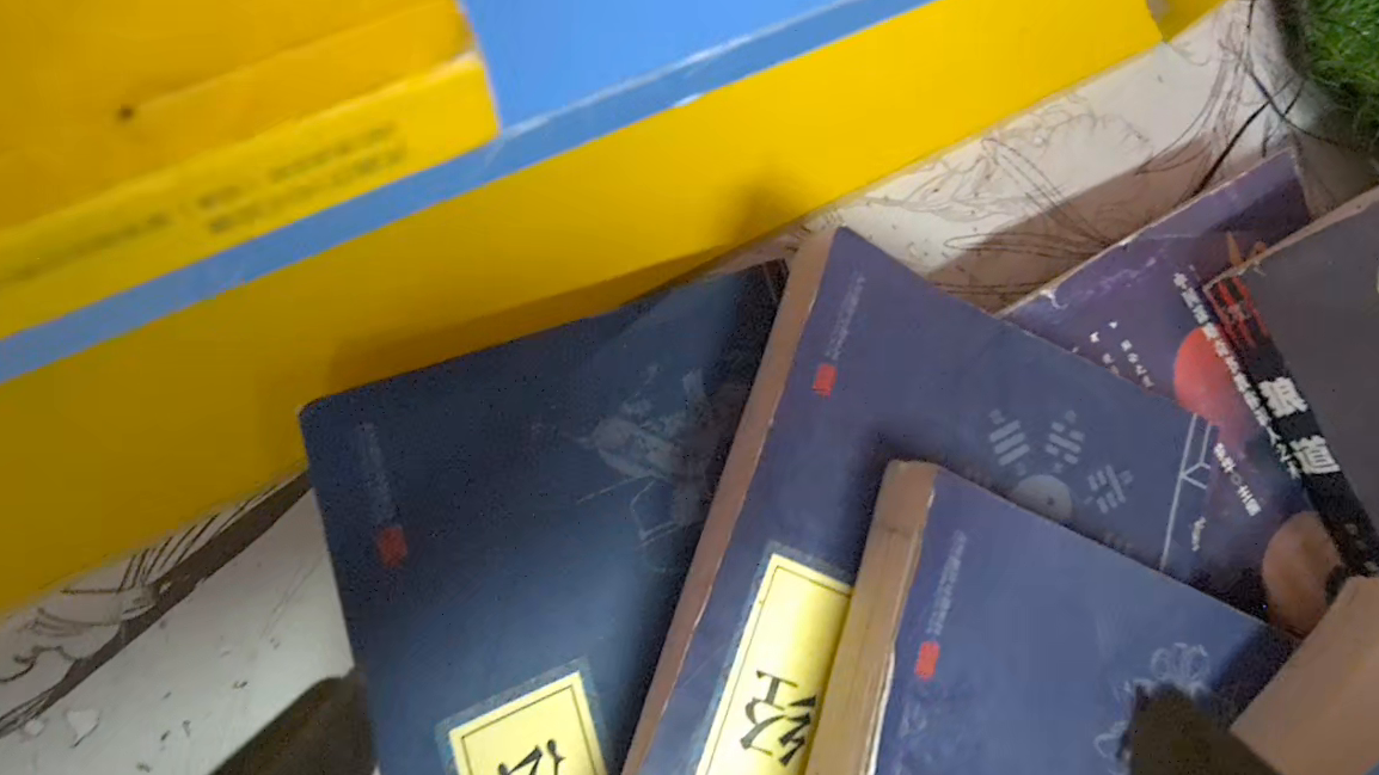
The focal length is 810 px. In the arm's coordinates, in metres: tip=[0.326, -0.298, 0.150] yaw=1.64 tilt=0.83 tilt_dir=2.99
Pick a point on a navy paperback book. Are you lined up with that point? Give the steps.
Navy paperback book: at (515, 477)
Spot straight below the gripper: (645, 650)
Gap right in the image ≈ -0.033 m
Gap up in the image ≈ 0.037 m
Image right, in the arm's axes = (cos(yaw), sin(yaw)) = (cos(1.64), sin(1.64)) = (-0.069, 0.998)
Image up, in the arm's axes = (-sin(yaw), cos(yaw)) = (-0.998, -0.069)
Move = gap right × image right + gap up × image up = -0.033 × (-0.069, 0.998) + 0.037 × (-0.998, -0.069) = (-0.035, -0.035) m
New position = tip + move = (0.326, -0.298) + (-0.035, -0.035) = (0.291, -0.333) m
Length of the move = √((-0.035)² + (-0.035)²) = 0.049 m
Lined up (within 0.02 m)? 0.049 ≥ 0.02, so no
